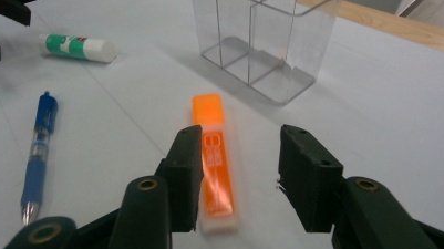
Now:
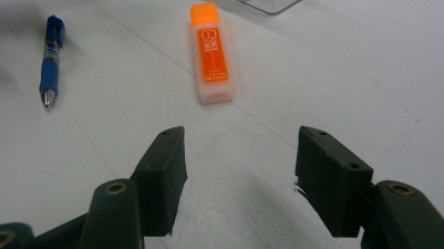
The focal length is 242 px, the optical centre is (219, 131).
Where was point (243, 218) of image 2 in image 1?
out of view
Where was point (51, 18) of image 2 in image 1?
[43, 97]
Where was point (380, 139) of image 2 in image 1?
out of view
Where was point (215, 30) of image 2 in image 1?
[219, 134]
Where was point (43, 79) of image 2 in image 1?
[27, 188]
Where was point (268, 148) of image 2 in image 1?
out of view
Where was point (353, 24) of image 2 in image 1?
[366, 124]
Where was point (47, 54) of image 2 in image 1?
[34, 150]
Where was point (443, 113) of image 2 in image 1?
out of view
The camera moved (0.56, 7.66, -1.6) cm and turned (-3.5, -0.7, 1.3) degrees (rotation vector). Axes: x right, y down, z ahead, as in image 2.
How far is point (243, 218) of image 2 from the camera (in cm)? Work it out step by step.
Same point in image 1: out of view, so can't triangulate
Depth ≈ 12.8 cm
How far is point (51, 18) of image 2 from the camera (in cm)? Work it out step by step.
Same point in image 1: (43, 97)
Lens distortion: small
With the camera's turn undone = (43, 97) rotated by (3.5, 0.7, -1.3) degrees = (45, 86)
Shift in y = 86 - 18 = 68 px
Pixels from centre = 86 - 131 = -45 px
Depth = (focal length · move down - pixels from centre · move ahead) / shift = (242 · 7.66 - (-45) · (-1.6)) / 68 = (1853.72 - 72) / 68 = 1781.72 / 68 = 26.2 cm
